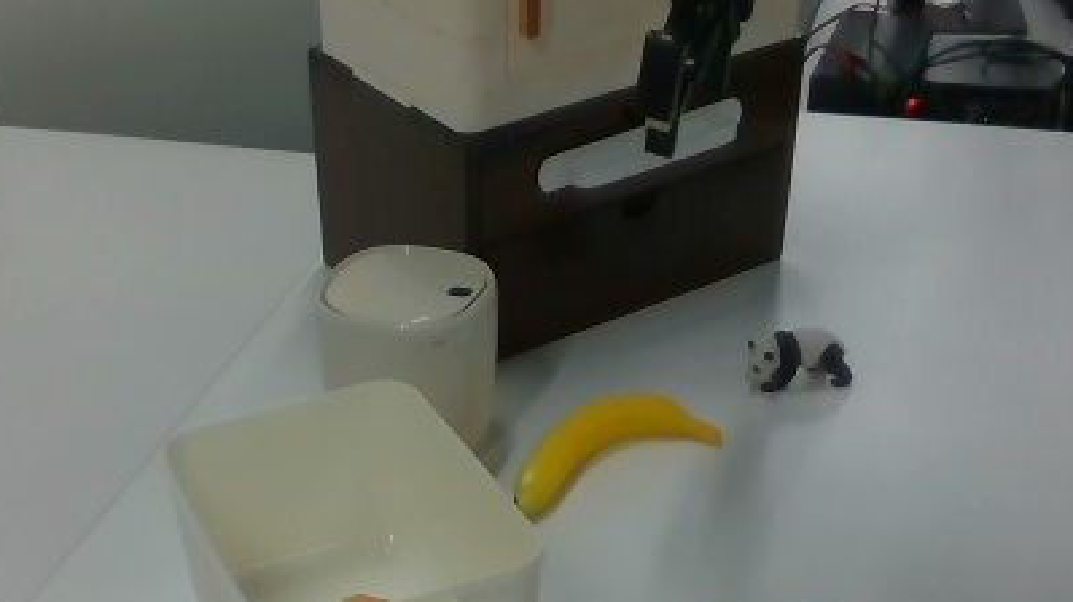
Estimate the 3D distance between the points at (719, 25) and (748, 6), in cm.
8.9
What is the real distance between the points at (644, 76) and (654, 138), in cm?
6.2
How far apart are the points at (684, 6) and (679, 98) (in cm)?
6.3
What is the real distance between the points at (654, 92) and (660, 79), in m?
0.032
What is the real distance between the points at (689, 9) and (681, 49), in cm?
3.1
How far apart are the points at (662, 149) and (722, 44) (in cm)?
10.3
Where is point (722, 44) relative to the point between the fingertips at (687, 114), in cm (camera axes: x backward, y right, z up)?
0.5, 2.4, 5.0
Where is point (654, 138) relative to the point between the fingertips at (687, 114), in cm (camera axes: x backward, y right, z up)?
3.9, -3.1, -2.7
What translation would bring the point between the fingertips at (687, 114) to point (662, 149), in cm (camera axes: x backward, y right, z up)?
3.7, -2.5, -3.4
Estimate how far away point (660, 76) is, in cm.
110.3
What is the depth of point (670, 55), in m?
1.090
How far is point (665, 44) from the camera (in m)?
1.088
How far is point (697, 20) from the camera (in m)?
1.100
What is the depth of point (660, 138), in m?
1.157
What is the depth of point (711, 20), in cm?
111.6
